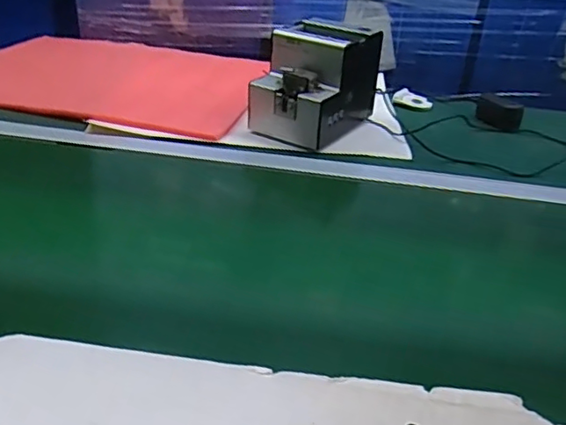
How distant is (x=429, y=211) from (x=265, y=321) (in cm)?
48.6

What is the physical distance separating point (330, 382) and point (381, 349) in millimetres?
1042

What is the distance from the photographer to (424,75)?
1191mm

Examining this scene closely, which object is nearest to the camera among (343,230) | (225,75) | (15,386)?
(15,386)

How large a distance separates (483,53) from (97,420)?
1.04 metres

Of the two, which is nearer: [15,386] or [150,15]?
[15,386]

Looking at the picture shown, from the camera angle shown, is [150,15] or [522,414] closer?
[522,414]

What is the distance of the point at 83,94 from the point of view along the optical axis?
100.5 cm

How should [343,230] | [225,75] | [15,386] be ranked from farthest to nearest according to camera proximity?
[343,230] > [225,75] > [15,386]

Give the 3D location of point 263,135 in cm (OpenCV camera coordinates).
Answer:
(-3.0, -11.8, 87.6)

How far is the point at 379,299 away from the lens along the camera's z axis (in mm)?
1412

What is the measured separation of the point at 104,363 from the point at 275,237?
96.6cm

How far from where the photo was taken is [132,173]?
138.1 cm

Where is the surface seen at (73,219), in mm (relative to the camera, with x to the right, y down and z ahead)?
(-520, 16, 1416)

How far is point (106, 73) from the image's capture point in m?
1.08

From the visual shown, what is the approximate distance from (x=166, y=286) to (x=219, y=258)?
0.16 meters

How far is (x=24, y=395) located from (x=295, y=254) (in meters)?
1.01

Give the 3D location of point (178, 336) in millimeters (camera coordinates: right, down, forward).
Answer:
(-266, 318, 1459)

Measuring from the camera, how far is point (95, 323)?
4.746ft

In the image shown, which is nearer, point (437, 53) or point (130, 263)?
point (437, 53)

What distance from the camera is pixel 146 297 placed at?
147.1 cm

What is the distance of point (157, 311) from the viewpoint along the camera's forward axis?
1464 millimetres

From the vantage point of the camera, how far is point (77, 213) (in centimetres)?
140.8
